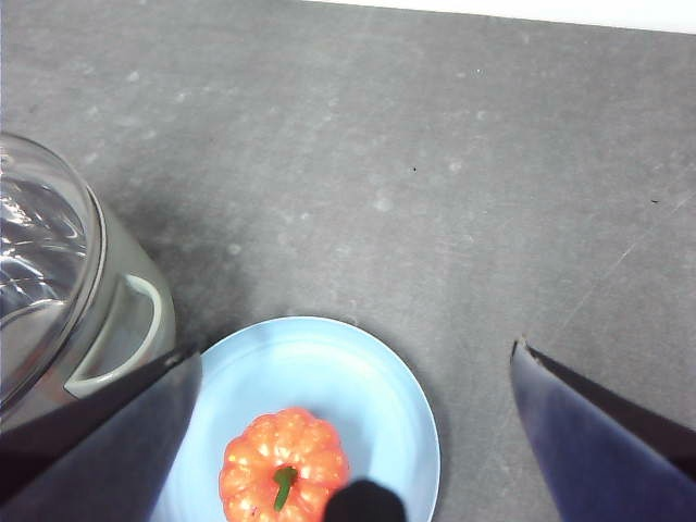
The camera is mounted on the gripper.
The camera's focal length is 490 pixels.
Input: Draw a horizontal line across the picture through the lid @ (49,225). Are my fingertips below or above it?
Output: below
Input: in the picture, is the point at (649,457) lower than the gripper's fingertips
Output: yes
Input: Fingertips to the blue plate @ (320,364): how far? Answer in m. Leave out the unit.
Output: 0.251
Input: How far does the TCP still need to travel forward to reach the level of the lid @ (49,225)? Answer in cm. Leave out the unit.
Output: 24.3
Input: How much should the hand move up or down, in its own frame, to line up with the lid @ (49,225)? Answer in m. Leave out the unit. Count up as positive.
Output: -0.039
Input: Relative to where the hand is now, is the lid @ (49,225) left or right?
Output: left
